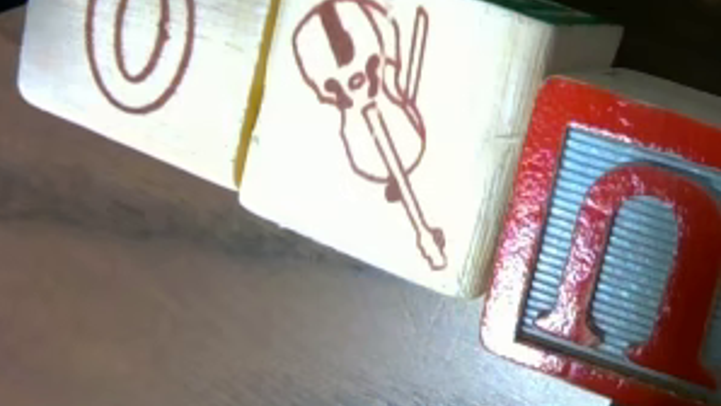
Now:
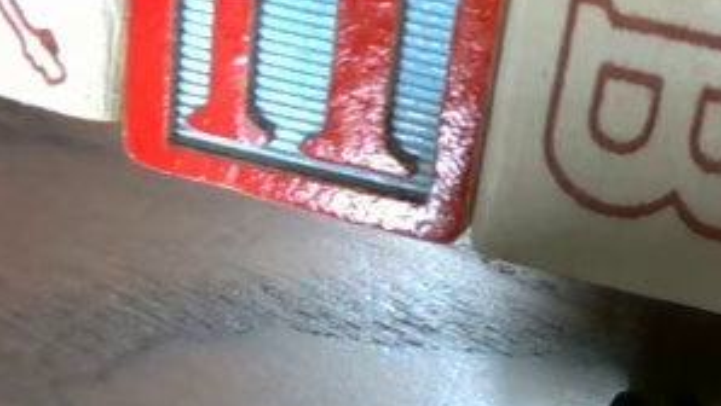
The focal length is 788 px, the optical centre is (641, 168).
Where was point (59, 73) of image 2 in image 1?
[441, 262]
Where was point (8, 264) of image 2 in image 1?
[298, 366]
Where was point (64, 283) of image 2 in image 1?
[342, 387]
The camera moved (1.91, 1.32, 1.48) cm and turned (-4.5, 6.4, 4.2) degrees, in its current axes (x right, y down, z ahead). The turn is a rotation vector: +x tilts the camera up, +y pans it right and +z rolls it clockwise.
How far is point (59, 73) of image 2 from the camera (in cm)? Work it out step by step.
In image 1: (441, 262)
Lens distortion: too large to triangulate
Depth: about 6.4 cm
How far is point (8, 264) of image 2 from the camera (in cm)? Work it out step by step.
In image 1: (298, 366)
Lens distortion: too large to triangulate
Depth: about 10.3 cm
